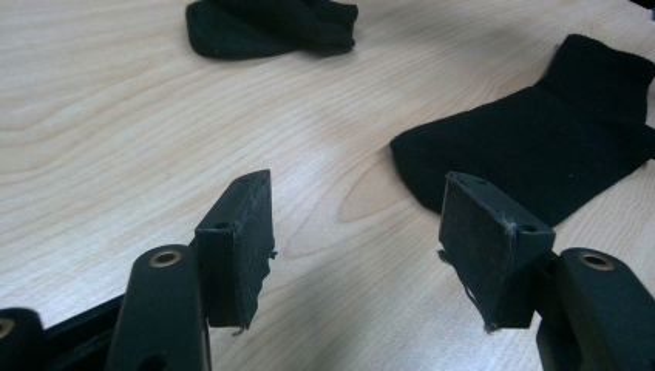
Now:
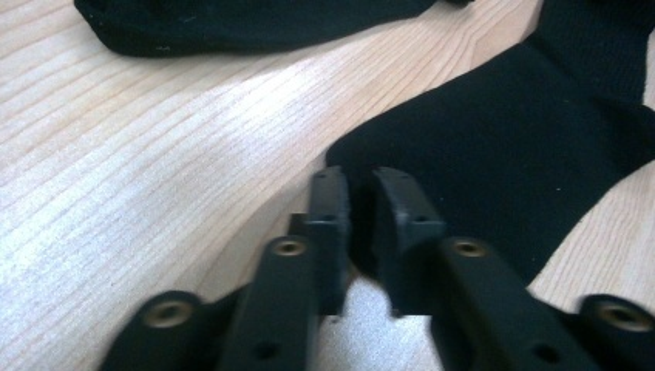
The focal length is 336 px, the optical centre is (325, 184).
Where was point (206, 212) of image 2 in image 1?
[321, 165]
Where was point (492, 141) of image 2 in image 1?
[514, 143]
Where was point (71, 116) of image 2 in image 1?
[245, 112]
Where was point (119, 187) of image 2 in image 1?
[272, 148]
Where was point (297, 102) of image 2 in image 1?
[374, 114]
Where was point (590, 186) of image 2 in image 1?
[601, 177]
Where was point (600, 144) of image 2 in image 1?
[606, 151]
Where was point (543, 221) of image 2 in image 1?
[560, 195]
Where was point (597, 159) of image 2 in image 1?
[604, 161]
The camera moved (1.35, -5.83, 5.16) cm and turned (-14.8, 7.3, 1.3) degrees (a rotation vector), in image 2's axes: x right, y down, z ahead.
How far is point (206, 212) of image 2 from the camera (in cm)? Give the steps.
Same point in image 1: (321, 165)
Lens distortion: small
With the camera's turn undone = (321, 165) rotated by (14.8, -7.3, -1.3) degrees = (275, 74)
Parallax in y = 74 − 212 = -138 px
Pixels from centre = 74 − 184 = -110 px
Depth = (focal length × move down − pixels from centre × move ahead) / parallax = (336 × (-5.83) − (-110) × 5.16) / (-138) = (-1958.88 − (-567.6)) / (-138) = -1391.28 / (-138) = 10.1 cm
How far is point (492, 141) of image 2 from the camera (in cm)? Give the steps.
Same point in image 1: (514, 143)
Lens distortion: small
With the camera's turn undone = (514, 143) rotated by (14.8, -7.3, -1.3) degrees = (469, 51)
Parallax in y = 51 − 141 = -90 px
Pixels from centre = 51 − 184 = -133 px
Depth = (focal length × move down − pixels from centre × move ahead) / parallax = (336 × (-5.83) − (-133) × 5.16) / (-90) = (-1958.88 − (-686.28)) / (-90) = -1272.6 / (-90) = 14.1 cm
